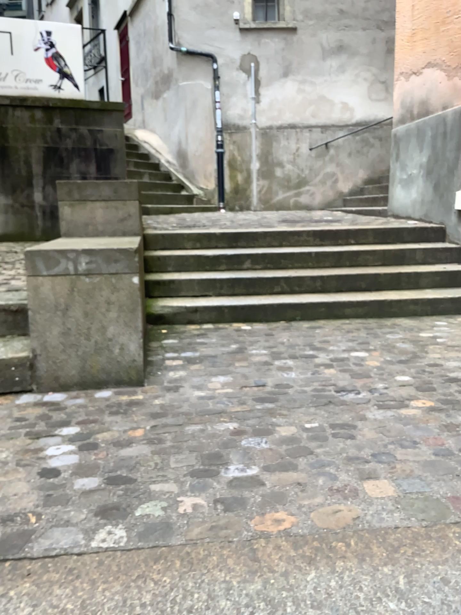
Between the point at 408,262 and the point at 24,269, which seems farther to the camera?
the point at 408,262

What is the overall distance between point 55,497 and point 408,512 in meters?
1.01

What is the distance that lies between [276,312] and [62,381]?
1.84 metres

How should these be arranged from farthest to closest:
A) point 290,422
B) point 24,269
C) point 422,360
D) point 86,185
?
point 86,185
point 422,360
point 24,269
point 290,422

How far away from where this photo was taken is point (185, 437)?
6.23 feet

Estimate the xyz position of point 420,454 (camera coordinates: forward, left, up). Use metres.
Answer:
(1.75, -0.64, -0.52)

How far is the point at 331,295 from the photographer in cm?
400

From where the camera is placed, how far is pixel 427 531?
1347 mm

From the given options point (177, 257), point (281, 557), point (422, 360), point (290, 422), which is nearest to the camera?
point (281, 557)

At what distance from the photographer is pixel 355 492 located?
152 cm

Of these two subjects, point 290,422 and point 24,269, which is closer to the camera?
point 290,422

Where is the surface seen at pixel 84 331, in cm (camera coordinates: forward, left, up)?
(238, 67, -14)

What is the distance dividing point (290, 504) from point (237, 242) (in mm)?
3245

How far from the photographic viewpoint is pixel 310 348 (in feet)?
9.99

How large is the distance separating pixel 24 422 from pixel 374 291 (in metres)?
2.86

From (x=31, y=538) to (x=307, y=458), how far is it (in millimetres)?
869

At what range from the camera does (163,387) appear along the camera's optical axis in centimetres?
244

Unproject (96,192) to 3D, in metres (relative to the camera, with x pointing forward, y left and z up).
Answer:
(3.24, 0.84, 0.68)

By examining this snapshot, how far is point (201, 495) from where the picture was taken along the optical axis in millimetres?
1520

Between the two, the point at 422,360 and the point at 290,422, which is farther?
the point at 422,360

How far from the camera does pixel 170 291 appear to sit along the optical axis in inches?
155

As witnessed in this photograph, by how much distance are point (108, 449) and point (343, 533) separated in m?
0.86

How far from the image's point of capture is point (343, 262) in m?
4.39
